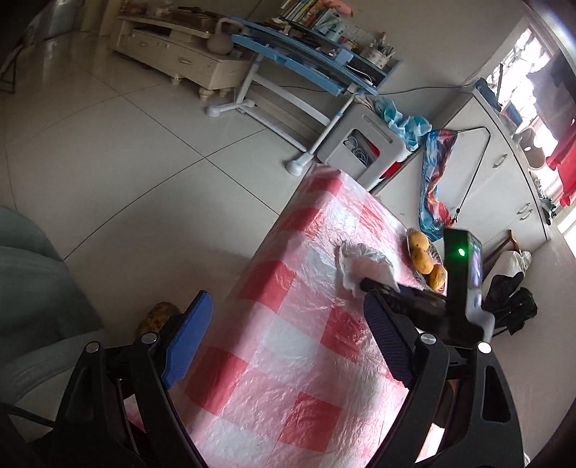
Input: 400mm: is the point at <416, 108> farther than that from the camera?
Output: yes
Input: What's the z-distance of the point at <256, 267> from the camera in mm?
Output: 232
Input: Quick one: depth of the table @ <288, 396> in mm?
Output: 151
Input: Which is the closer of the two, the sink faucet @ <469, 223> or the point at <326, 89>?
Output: not in this picture
